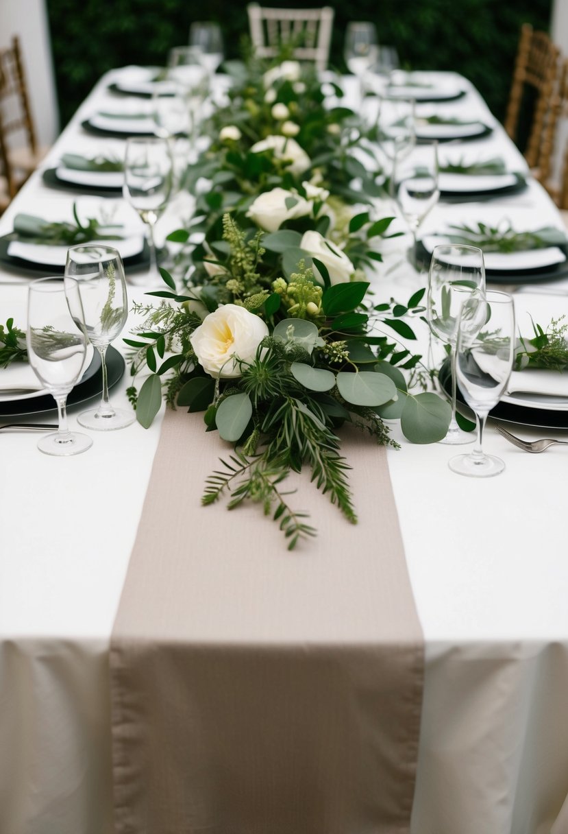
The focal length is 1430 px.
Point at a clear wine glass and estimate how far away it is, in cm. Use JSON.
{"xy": [448, 304], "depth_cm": 165.7}
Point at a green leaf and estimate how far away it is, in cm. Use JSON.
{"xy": [366, 388], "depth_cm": 159.8}
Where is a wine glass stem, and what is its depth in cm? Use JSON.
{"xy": [453, 380], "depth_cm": 167.0}
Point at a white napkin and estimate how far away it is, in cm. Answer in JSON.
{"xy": [61, 251], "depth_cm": 218.5}
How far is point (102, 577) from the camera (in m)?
1.420
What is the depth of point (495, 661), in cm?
135.9
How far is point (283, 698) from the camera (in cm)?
135.4
